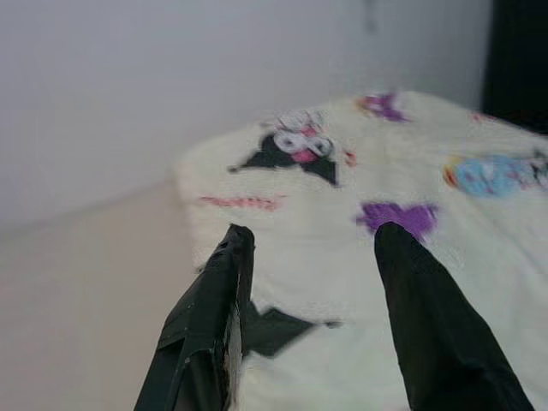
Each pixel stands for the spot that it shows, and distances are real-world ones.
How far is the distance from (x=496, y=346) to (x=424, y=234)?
0.406 metres

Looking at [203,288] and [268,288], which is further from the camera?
[268,288]

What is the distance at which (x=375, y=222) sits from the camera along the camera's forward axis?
48.1 cm

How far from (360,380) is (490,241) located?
243 mm

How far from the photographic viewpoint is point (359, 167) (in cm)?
62.8

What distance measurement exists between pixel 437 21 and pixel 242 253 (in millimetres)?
1025

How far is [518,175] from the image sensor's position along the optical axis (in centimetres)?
52.1

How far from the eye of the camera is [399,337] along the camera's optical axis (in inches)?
3.25

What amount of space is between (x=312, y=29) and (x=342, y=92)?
165mm

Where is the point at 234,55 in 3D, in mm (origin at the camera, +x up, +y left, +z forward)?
(333, 95, 783)

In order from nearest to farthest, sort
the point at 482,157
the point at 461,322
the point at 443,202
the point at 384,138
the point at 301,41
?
1. the point at 461,322
2. the point at 443,202
3. the point at 482,157
4. the point at 384,138
5. the point at 301,41

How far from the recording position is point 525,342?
0.994ft

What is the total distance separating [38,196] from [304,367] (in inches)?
28.73

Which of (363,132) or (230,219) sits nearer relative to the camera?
(230,219)

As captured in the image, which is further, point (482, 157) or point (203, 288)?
point (482, 157)

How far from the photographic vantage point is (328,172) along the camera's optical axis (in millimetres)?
627

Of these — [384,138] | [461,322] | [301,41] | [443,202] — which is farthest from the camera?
[301,41]

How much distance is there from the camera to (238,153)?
698mm

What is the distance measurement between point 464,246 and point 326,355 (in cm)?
21.8

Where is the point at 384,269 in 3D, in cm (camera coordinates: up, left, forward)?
(-1.8, -3.0, 9.7)

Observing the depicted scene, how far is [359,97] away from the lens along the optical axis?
82.0cm

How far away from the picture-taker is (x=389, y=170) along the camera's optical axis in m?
0.600

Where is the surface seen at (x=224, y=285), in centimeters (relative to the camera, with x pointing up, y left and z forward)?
(-1.7, 1.1, 7.4)
